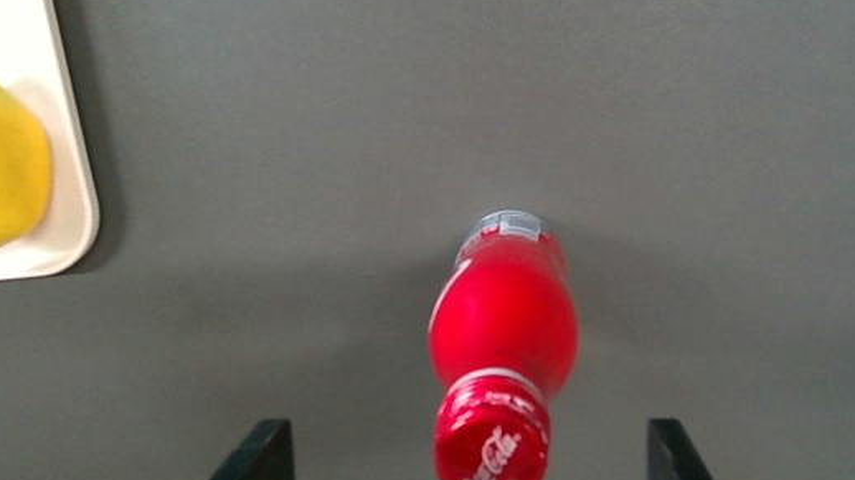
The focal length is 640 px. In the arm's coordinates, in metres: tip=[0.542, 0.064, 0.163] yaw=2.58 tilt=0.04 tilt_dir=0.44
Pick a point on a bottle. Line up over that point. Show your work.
Bottle: pixel (504, 314)
Spot straight below the gripper: (462, 433)
Offset right in the image: about 0.010 m
Offset up in the image: about 0.017 m
Image right, in the arm's axes = (cos(yaw), sin(yaw)) = (cos(2.58), sin(2.58)) = (-0.846, 0.533)
Image up, in the arm's axes = (-sin(yaw), cos(yaw)) = (-0.533, -0.846)
Move = offset right * image right + offset up * image up = 0.010 * (-0.846, 0.533) + 0.017 * (-0.533, -0.846) = (-0.018, -0.009) m
New position = tip + move = (0.542, 0.064) + (-0.018, -0.009) = (0.524, 0.055) m
Distance to move = sqrt((-0.018)^2 + (-0.009)^2) = 0.02012 m
Lined up to begin with (within 0.02 m)? 0.02012 >= 0.02, so no
